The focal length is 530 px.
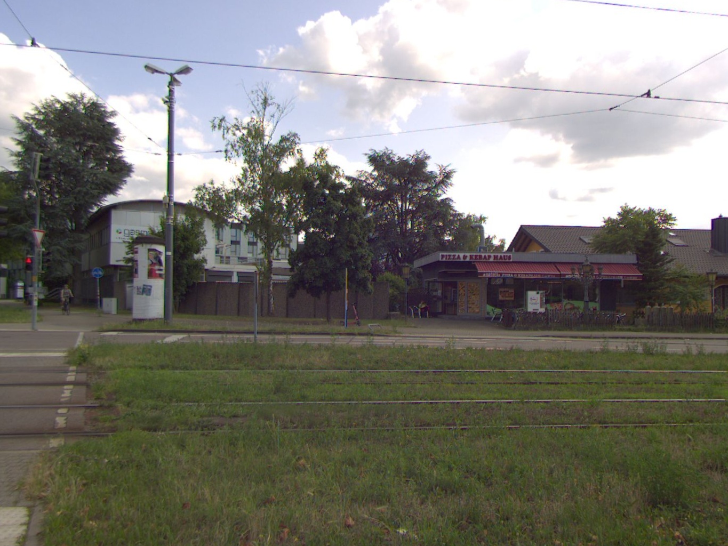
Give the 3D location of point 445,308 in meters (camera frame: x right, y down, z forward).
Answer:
(5.49, 2.31, 35.30)

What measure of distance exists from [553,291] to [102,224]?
3974cm

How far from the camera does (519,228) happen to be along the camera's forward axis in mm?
44138

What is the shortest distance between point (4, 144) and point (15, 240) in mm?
11746

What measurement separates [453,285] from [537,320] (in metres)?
8.59

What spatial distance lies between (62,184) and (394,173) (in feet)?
110

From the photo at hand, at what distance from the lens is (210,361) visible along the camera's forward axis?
1045 cm

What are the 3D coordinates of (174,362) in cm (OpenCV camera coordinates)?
(-369, 168, 1027)

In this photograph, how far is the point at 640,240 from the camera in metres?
31.3

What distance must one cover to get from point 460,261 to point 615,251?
919 centimetres

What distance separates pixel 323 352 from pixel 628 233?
26551 millimetres

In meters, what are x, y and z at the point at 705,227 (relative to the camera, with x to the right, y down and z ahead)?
(28.97, -3.68, 44.26)

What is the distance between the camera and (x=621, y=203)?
32816mm

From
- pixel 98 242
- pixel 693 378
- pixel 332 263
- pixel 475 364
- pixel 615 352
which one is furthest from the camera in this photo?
pixel 98 242

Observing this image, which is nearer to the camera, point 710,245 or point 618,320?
point 618,320

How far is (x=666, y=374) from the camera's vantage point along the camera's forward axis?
9856mm

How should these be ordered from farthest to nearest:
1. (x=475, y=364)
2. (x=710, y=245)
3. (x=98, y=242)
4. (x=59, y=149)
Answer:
(x=98, y=242) → (x=59, y=149) → (x=710, y=245) → (x=475, y=364)

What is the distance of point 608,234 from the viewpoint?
3210 cm

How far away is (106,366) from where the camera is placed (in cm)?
953

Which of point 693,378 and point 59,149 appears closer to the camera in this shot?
point 693,378

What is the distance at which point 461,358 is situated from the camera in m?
11.2

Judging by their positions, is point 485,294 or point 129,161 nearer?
point 485,294

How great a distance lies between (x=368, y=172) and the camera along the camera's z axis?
5824 centimetres
